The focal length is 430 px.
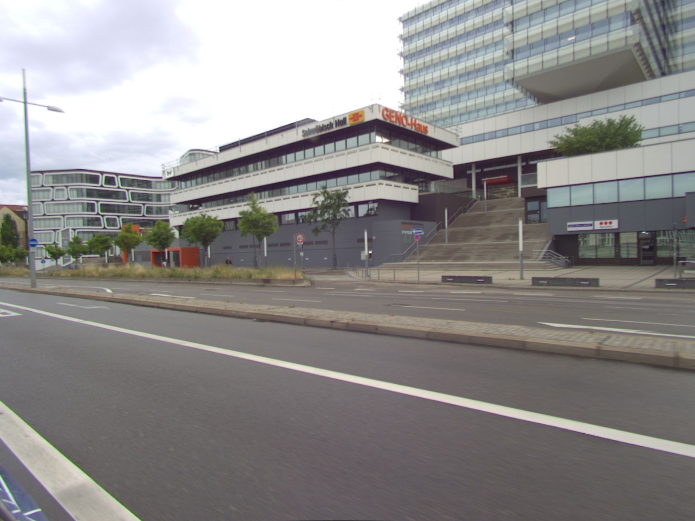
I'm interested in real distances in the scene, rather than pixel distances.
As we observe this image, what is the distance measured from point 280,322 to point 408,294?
977 cm

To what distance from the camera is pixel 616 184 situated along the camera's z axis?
36383 millimetres

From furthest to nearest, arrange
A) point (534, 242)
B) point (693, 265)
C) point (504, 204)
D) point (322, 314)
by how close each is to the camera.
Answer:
1. point (504, 204)
2. point (534, 242)
3. point (693, 265)
4. point (322, 314)

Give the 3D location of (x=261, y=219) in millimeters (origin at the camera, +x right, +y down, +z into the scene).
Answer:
(-7164, -3338, 35793)

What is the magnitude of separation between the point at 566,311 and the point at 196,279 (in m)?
30.5

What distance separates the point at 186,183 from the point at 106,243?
21297mm

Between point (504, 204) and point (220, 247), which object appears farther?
point (220, 247)

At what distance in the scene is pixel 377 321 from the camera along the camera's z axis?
895 cm

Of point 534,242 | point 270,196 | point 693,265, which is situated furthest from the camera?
point 270,196

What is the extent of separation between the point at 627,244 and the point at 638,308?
2933 cm

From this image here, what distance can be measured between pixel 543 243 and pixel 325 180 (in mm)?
30443

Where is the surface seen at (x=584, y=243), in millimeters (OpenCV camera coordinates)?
(21290, -1499, 39325)

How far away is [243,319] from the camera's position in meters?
10.8

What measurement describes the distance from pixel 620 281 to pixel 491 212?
3227 cm

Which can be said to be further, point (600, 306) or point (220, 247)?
point (220, 247)

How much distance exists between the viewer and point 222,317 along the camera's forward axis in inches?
440

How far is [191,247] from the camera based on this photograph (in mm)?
73765

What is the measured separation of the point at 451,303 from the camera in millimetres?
14466

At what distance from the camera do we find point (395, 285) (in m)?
24.9

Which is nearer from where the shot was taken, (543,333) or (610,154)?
(543,333)

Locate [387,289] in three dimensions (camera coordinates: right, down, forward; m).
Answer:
(2.10, 1.50, 22.86)

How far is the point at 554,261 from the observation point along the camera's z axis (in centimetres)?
3648

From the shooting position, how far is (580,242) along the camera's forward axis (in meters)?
39.5
